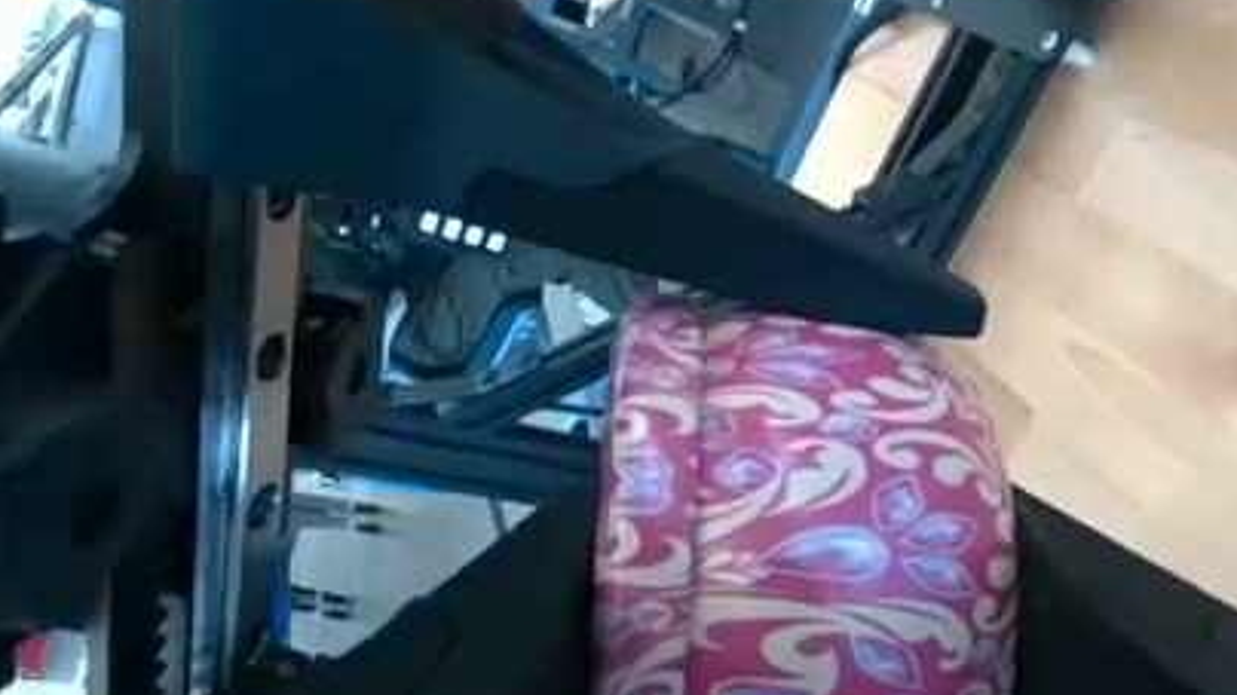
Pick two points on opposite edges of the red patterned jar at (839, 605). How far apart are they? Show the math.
Actual size ≈ 3.7 cm
Endpoints: (597, 593), (1016, 615)
Apparent size = sqrt((1016 - 597)^2 + (615 - 593)^2) = 420 px
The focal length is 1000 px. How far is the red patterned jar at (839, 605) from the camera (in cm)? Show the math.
Depth = focal length * actual size / apparent size = 1000 * 3.7 / 420 = 8.8 cm
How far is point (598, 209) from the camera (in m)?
0.106
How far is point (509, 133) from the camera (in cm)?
10.4
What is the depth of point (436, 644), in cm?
6.8
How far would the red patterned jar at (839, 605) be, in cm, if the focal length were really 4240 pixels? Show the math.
Depth = focal length * actual size / apparent size = 4240 * 3.7 / 420 = 37.4 cm
